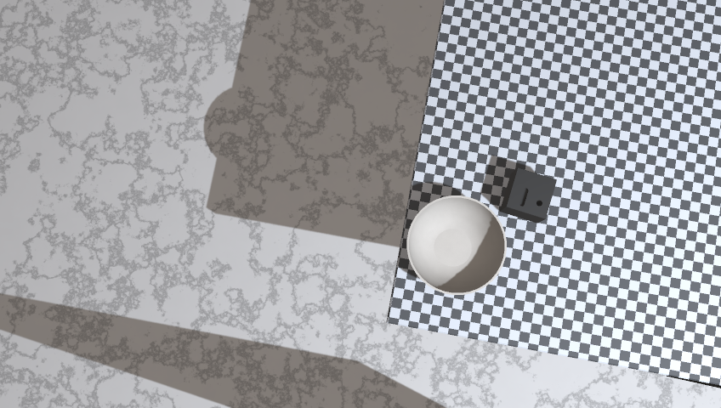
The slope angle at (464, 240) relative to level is 0°.
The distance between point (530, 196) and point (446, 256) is 0.155 m.
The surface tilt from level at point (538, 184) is 0°.
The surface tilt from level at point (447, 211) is 49°.
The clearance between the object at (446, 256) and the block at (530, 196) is 0.020 m.
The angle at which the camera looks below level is 82°.
